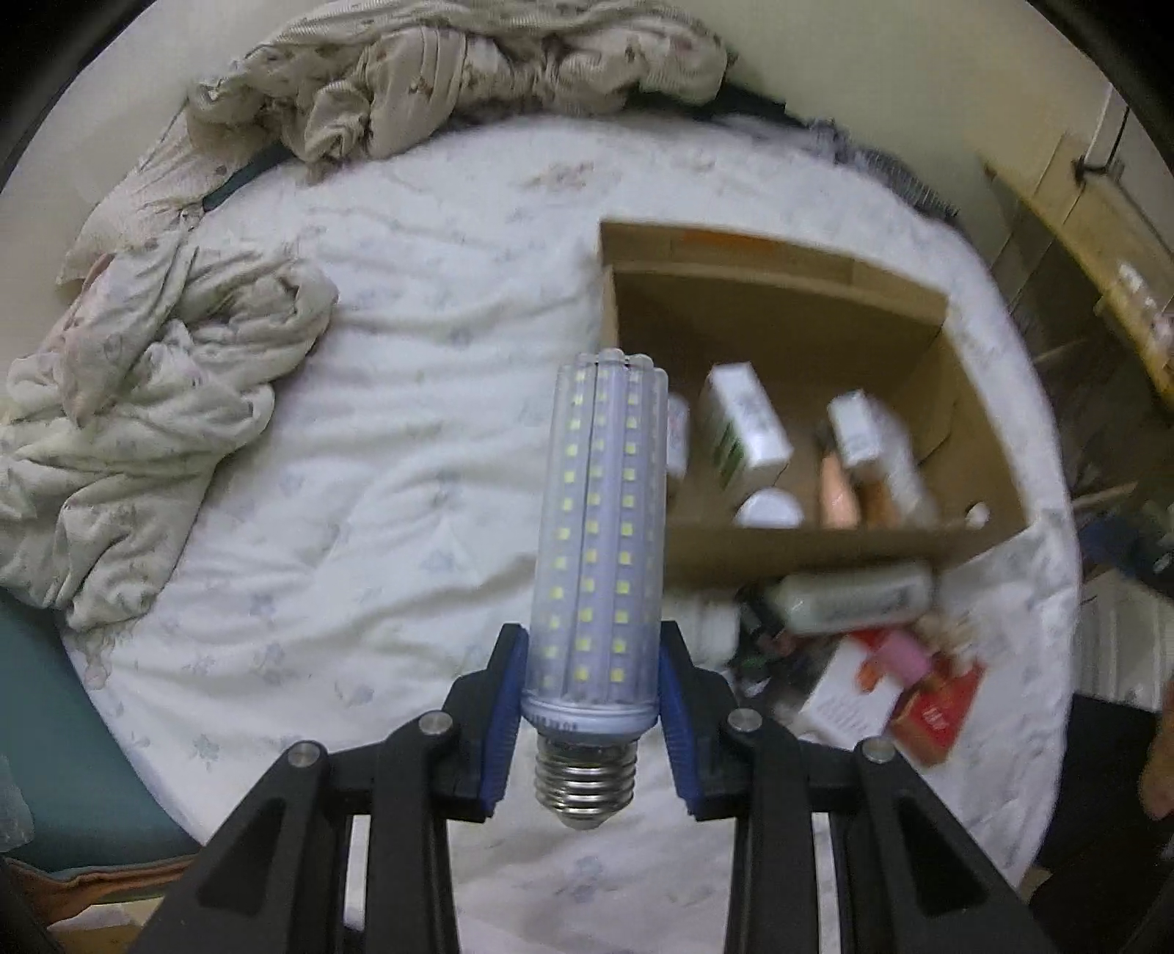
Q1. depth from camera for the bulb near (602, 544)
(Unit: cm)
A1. 11.1

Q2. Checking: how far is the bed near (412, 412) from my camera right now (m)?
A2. 0.325

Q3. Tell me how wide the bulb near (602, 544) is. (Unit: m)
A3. 0.033

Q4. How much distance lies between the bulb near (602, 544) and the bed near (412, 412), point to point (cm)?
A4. 27.1

